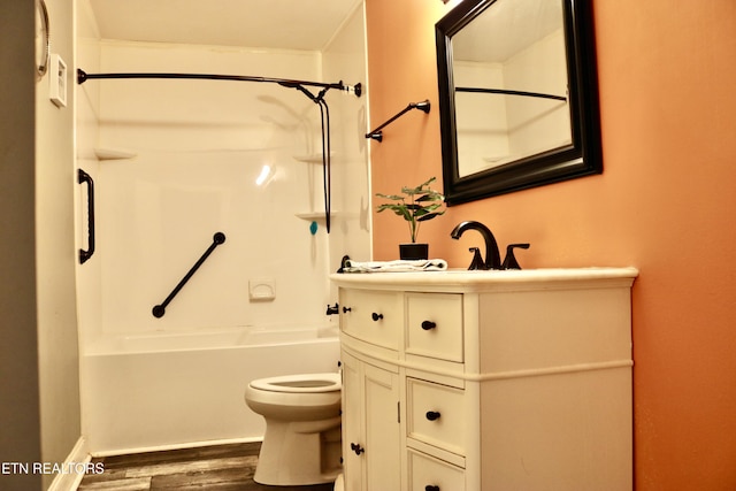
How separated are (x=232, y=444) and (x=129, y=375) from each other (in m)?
0.62

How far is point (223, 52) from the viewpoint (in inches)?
158

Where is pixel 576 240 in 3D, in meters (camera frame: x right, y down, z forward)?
(0.54, -0.01, 1.62)

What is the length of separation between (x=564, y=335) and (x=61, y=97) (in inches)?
81.0

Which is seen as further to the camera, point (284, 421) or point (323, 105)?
point (323, 105)

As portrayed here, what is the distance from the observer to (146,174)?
3861 mm

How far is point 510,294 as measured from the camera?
1.33 m

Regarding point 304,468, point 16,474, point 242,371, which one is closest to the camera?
point 16,474

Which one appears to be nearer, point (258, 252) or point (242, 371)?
point (242, 371)

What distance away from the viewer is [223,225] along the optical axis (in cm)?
396

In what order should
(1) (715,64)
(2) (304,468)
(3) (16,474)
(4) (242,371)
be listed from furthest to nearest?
(4) (242,371) → (2) (304,468) → (3) (16,474) → (1) (715,64)

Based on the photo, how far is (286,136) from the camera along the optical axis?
13.5 feet

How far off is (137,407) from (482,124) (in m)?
2.18

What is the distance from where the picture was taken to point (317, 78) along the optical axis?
4.19 metres

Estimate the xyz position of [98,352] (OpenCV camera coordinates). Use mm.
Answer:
(-1332, 528, 3059)

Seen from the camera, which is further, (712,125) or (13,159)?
(13,159)

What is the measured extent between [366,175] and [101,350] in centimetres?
163

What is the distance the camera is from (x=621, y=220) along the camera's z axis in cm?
146

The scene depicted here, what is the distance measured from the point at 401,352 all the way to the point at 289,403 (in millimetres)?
1056

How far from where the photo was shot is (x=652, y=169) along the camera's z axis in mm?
1366

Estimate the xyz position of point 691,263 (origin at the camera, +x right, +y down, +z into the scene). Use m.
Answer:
(0.66, 0.04, 1.26)

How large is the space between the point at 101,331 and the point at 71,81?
156 cm

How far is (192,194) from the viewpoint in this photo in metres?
3.93
